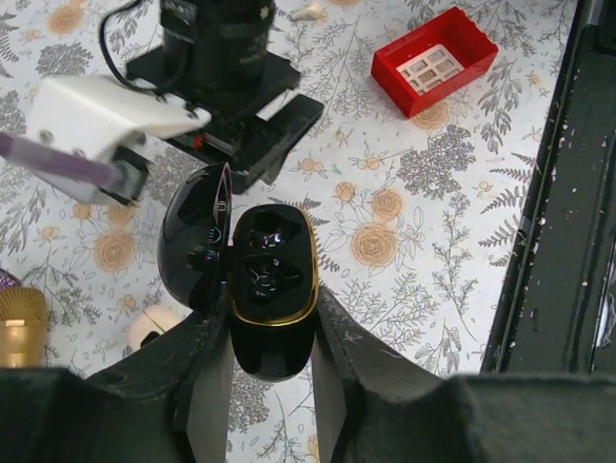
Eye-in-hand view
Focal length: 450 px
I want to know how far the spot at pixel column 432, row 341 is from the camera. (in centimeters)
38.0 centimeters

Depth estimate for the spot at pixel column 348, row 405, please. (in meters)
0.064 meters

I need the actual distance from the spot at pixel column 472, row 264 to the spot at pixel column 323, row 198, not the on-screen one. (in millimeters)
142 millimeters

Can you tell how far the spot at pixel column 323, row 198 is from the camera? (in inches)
16.6 inches

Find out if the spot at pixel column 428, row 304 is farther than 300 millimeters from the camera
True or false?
true

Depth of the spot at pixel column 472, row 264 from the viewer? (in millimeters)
401 millimeters

